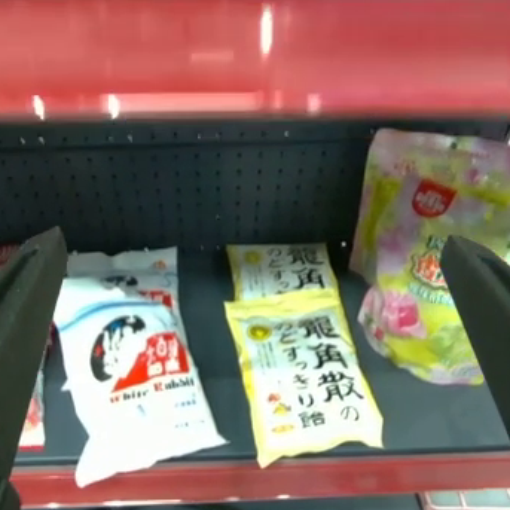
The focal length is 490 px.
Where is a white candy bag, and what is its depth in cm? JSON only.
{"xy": [140, 403], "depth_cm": 44.8}
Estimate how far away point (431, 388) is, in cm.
51.8
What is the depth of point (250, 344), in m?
0.52
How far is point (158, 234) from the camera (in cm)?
62.5
